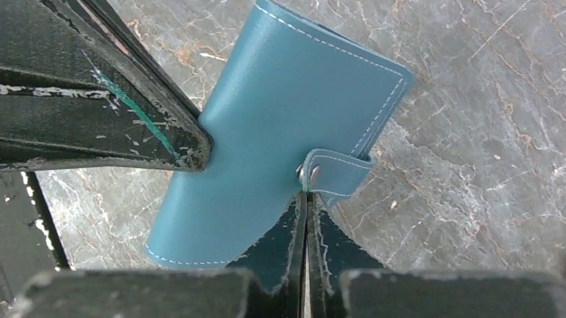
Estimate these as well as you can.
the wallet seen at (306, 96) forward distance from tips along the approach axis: 14 mm
